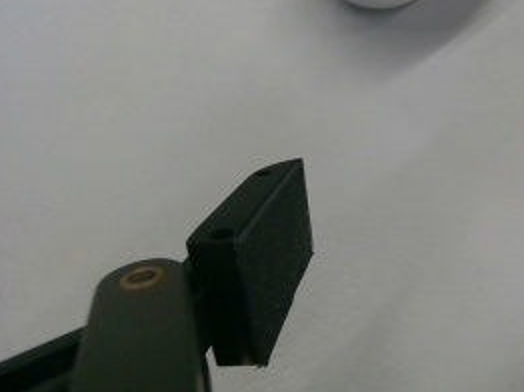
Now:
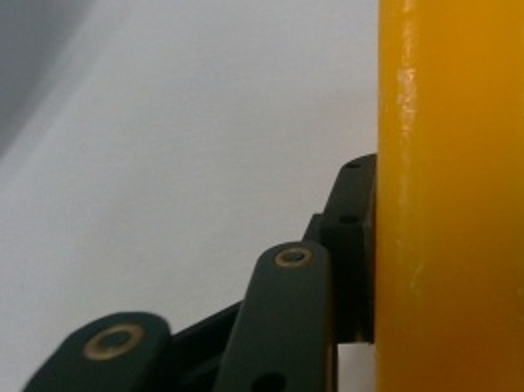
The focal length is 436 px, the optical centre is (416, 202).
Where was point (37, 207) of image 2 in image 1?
[463, 69]
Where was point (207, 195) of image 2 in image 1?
out of view
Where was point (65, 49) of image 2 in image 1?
[488, 6]
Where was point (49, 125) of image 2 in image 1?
[475, 35]
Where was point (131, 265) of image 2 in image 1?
[509, 108]
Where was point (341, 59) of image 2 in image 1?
out of view
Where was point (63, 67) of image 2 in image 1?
[486, 13]
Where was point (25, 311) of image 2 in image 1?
[448, 114]
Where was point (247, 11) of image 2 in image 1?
out of view
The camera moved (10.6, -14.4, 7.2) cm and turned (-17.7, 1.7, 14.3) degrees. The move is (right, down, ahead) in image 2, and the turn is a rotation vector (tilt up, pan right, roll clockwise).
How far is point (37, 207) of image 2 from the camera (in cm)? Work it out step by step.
Same point in image 1: (463, 69)
Lens distortion: small
With the camera's turn undone = (463, 69) rotated by (17.7, -1.7, -14.3) degrees = (398, -105)
Shift in x = 398 - 37 = 361 px
Pixels from centre = 398 - 416 = -18 px
Depth = (focal length × move right - pixels from centre × move ahead) / shift = (436 × 10.6 - (-18) × 7.2) / 361 = (4621.6 - (-129.6)) / 361 = 4751.2 / 361 = 13.2 cm
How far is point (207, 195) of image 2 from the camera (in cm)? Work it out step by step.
Same point in image 1: out of view, so can't triangulate
Depth by eye ≈ 13.2 cm
